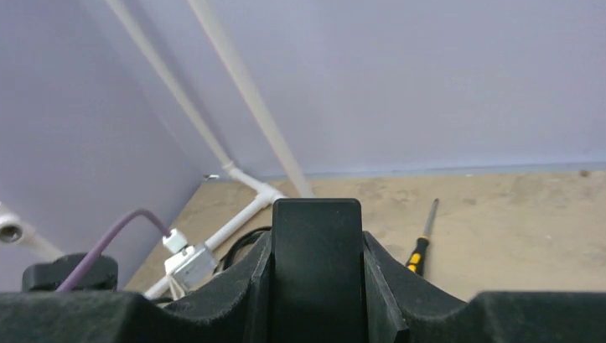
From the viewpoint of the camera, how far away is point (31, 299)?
1.39 inches

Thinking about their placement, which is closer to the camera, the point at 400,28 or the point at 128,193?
the point at 400,28

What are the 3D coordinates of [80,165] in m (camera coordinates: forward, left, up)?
(0.783, 0.464, 0.012)

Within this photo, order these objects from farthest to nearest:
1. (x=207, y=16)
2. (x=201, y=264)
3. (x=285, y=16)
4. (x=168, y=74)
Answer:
(x=168, y=74) → (x=285, y=16) → (x=207, y=16) → (x=201, y=264)

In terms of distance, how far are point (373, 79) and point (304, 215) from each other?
0.577 metres

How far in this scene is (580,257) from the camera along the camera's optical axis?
0.483 metres

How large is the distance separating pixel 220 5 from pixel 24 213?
52.6cm

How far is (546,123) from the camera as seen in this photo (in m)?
0.583

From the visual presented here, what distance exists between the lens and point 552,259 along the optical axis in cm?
49.7

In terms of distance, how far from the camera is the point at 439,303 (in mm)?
72

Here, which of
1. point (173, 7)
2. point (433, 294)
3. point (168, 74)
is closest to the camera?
point (433, 294)

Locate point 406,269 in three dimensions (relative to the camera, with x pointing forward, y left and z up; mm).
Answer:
(97, -28, -27)

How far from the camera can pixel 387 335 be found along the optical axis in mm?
77

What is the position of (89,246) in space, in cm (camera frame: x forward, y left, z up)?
(78.8, 45.1, -16.0)

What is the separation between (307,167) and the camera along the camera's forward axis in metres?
0.884

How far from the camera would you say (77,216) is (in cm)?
77.2

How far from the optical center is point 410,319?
6.3 centimetres

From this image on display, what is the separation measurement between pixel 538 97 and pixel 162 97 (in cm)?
79.6

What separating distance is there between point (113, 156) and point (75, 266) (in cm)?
58.5

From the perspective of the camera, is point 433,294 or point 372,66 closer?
point 433,294

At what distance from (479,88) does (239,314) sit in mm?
621

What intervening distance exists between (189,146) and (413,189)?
60.8cm

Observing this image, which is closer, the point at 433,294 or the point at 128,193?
the point at 433,294
